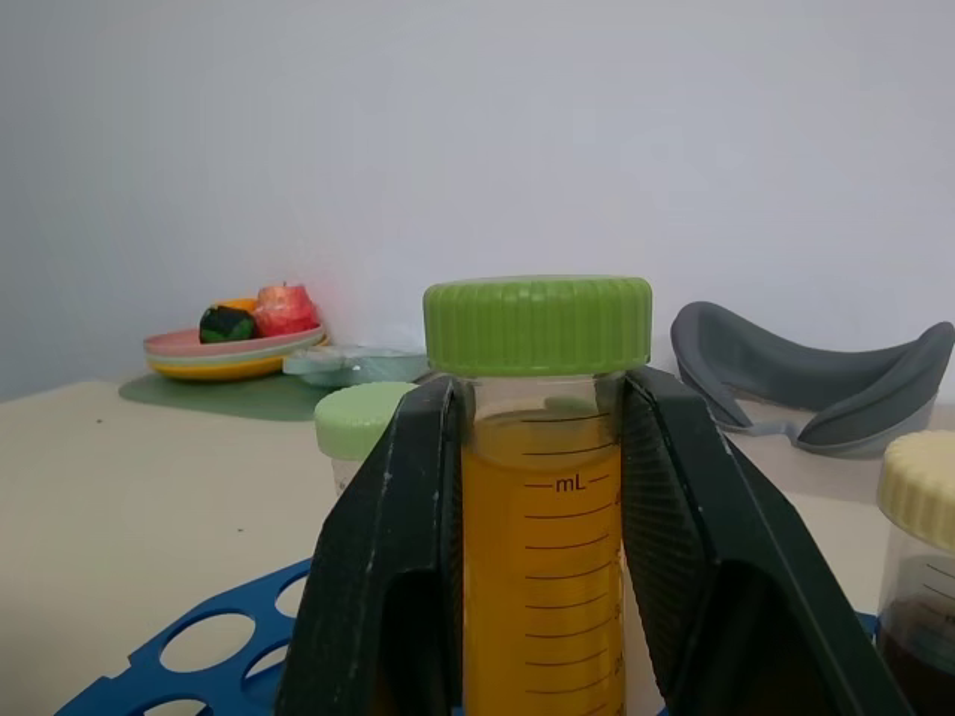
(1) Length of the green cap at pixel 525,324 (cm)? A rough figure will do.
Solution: 3
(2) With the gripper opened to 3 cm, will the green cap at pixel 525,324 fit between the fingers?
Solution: yes
